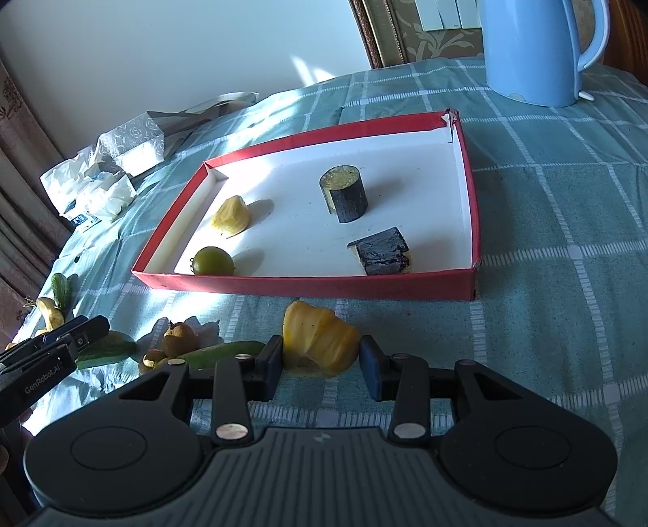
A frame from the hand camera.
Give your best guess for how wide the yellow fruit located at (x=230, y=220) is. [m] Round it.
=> It measures about 0.04 metres.
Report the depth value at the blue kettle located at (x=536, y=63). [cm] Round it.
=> About 24 centimetres.
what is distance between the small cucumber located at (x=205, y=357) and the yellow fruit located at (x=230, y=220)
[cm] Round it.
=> It comes to 14 centimetres.
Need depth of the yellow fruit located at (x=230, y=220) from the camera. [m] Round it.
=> Estimated at 0.28 metres.
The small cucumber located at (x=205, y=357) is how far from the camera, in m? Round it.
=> It's about 0.18 metres away.
